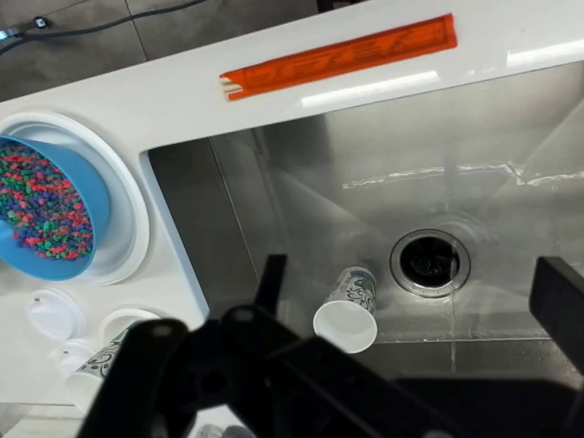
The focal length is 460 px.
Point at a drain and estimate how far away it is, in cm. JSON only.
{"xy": [428, 260], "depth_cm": 67.3}
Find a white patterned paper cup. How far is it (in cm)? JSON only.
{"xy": [346, 325], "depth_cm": 63.3}
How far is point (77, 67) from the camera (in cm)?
133.1
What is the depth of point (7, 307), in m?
0.698
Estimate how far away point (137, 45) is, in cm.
125.8
